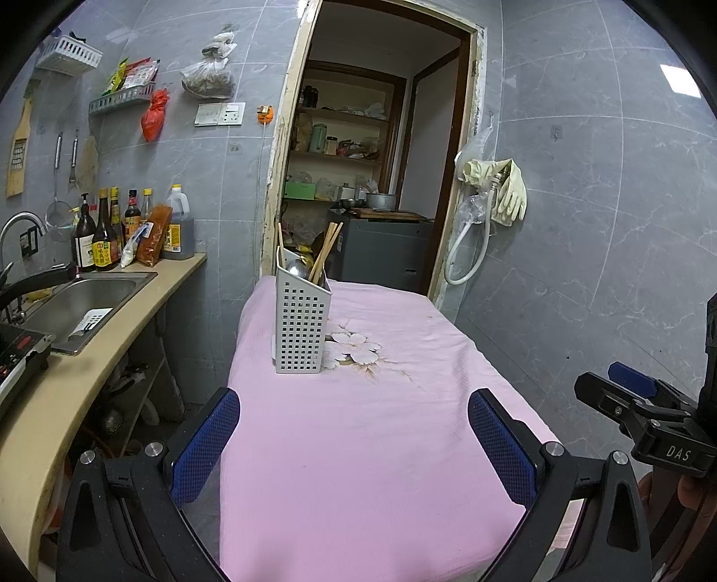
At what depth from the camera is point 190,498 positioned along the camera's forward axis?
0.061 metres

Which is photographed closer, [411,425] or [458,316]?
[411,425]

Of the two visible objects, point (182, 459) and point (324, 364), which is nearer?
point (182, 459)

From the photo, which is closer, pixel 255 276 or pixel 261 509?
pixel 261 509

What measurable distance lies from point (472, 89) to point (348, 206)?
3.283 ft

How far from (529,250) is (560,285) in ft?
0.596

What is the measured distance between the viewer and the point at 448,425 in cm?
34.9

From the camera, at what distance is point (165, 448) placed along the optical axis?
0.064m

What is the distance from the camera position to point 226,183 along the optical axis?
0.787 m

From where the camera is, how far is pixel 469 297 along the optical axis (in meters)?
1.116

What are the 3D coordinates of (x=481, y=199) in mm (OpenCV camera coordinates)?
(459, -402, 857)

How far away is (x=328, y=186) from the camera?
6.783 ft

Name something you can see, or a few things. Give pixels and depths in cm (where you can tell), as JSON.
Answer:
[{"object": "pink tablecloth", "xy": [372, 470], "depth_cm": 27.1}, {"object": "steel sink", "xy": [85, 300]}, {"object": "white perforated utensil holder", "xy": [301, 320], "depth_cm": 37.1}, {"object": "beige counter", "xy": [90, 358]}, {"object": "open doorway", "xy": [381, 148], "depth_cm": 198.3}]

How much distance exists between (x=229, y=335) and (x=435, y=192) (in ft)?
4.351

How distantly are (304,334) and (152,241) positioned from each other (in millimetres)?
681

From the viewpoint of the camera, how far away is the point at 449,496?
24.1cm

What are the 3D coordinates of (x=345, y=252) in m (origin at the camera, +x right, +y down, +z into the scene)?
(-0.043, -0.296, 1.355)

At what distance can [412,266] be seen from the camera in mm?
1497
